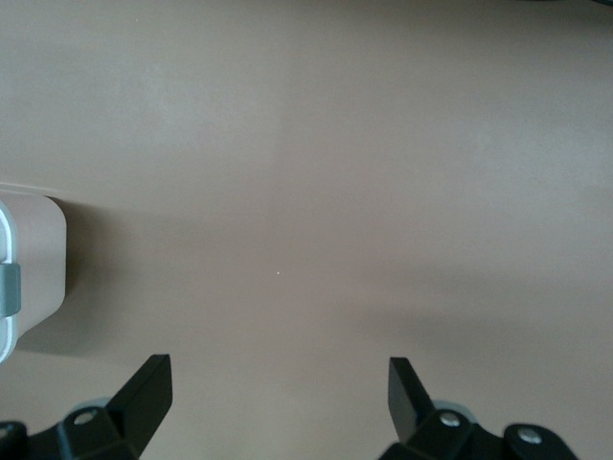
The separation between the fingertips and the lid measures 16.8 inches.
